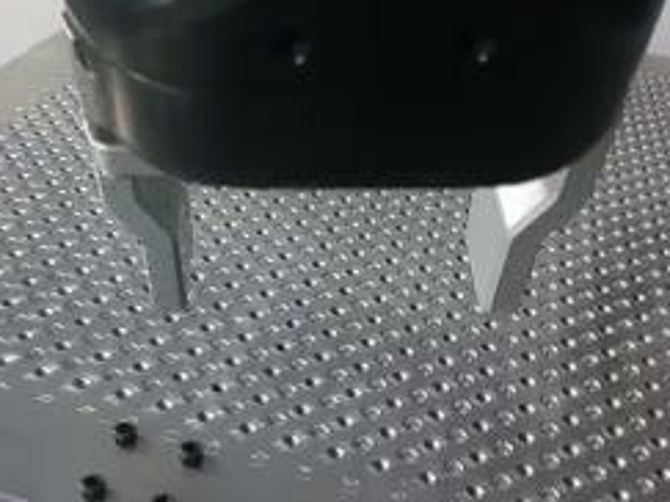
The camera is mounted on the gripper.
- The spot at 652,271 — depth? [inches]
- Estimated at 20.6 inches.
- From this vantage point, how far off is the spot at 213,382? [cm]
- Roughly 38.7 centimeters from the viewpoint.
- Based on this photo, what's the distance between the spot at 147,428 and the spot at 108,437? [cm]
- ~1.7 centimeters
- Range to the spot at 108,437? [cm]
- I'd say 35.0 centimeters.
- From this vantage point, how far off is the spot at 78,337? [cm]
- 40.0 centimeters or so.
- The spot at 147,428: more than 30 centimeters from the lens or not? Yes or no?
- Yes
